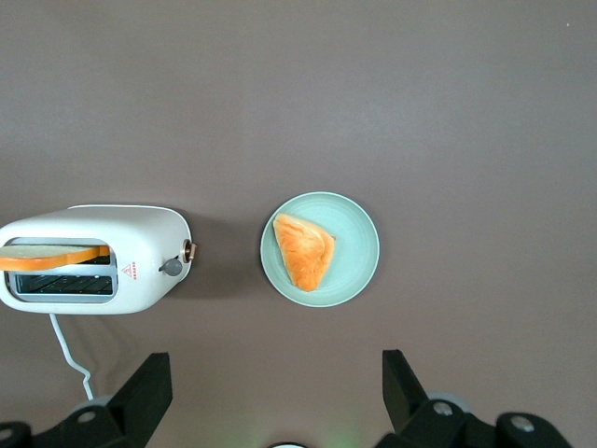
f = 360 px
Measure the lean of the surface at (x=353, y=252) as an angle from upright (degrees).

86°

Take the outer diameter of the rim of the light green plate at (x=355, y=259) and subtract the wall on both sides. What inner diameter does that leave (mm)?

177 millimeters

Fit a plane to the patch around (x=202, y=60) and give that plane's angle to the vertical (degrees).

90°

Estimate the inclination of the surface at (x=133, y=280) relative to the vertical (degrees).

88°

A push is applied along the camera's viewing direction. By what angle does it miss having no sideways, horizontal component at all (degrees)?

9°

